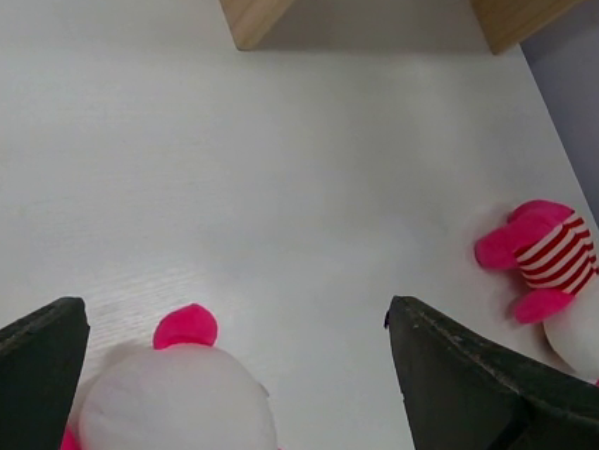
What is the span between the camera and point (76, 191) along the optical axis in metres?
0.34

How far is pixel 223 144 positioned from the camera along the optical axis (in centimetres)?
42.4

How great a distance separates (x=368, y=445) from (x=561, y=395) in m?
0.35

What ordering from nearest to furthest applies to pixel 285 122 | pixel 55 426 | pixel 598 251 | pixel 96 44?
pixel 55 426
pixel 96 44
pixel 285 122
pixel 598 251

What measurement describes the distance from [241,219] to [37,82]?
16.7cm

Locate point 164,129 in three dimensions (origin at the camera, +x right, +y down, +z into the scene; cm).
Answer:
(-9.9, -7.0, 39.8)

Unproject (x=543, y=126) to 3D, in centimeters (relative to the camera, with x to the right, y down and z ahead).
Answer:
(30.8, -12.4, 72.4)

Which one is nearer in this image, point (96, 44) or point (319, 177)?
point (96, 44)

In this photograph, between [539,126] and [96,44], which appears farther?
[539,126]

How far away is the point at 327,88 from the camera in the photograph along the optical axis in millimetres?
514

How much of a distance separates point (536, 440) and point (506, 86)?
0.70 metres

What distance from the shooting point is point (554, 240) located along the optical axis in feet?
1.70

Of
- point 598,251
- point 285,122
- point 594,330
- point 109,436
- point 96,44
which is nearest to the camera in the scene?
point 109,436

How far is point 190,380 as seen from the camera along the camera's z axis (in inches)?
10.83

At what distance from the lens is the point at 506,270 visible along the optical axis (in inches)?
22.68

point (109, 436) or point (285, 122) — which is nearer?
point (109, 436)

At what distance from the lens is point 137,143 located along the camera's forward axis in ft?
1.25

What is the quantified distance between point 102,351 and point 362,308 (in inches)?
8.40

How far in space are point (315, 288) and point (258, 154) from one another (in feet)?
0.38

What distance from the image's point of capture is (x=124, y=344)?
329 millimetres

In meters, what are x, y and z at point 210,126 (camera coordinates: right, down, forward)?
(-0.069, -0.076, 0.423)

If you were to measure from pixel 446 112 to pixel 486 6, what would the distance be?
7.67 inches

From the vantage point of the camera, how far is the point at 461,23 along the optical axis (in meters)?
0.69
